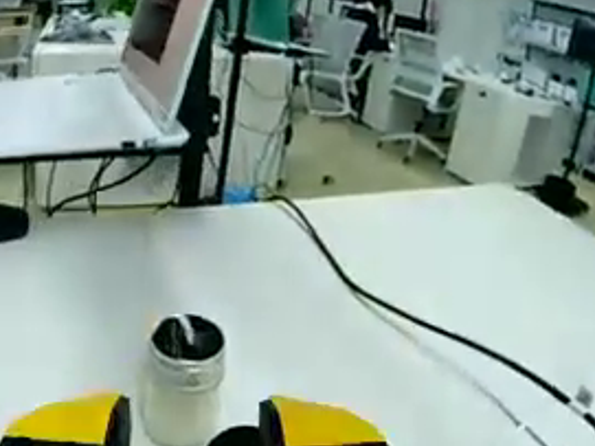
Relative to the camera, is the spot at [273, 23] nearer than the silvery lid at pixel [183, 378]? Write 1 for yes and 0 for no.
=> 0
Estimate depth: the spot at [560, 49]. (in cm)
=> approx. 425.4 cm
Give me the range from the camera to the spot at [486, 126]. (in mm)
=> approx. 3147 mm
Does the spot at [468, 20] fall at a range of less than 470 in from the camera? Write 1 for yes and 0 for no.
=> 1
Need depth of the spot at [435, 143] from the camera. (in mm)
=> approx. 3793 mm
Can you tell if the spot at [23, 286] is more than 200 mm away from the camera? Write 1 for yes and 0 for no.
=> 1
